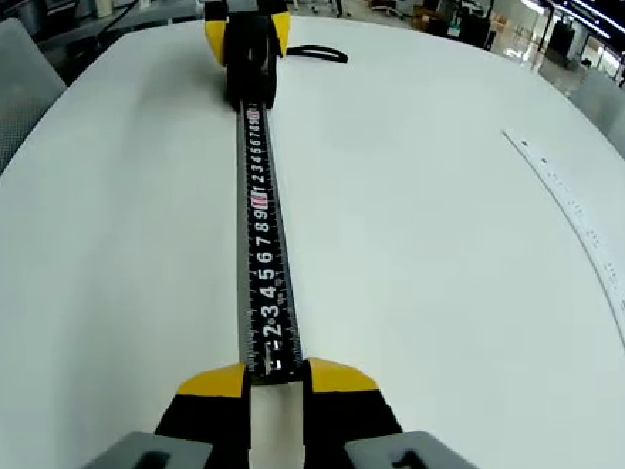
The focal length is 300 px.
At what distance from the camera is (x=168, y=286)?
0.493 feet

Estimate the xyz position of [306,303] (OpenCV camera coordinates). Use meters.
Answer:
(-0.003, 0.037, 0.157)

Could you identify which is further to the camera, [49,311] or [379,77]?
[379,77]

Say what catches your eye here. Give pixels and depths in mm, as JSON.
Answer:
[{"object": "case", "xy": [250, 57], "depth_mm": 219}, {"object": "blade", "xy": [260, 256], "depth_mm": 153}]

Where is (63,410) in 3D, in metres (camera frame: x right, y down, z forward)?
(-0.126, 0.095, 0.095)

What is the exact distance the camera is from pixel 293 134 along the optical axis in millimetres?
244

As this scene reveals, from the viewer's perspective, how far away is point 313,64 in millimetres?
346

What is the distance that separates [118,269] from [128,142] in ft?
0.42

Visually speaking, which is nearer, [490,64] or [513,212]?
[513,212]

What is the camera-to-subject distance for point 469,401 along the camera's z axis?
0.13 metres

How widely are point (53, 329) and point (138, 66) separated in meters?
0.37

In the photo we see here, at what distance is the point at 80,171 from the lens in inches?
7.55

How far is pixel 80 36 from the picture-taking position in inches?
27.32

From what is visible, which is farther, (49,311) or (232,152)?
(232,152)

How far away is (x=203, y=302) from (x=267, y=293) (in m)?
0.04

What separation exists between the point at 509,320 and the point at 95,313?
0.831ft

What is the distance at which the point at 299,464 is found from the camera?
0.11 metres

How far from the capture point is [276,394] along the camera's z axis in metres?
0.12
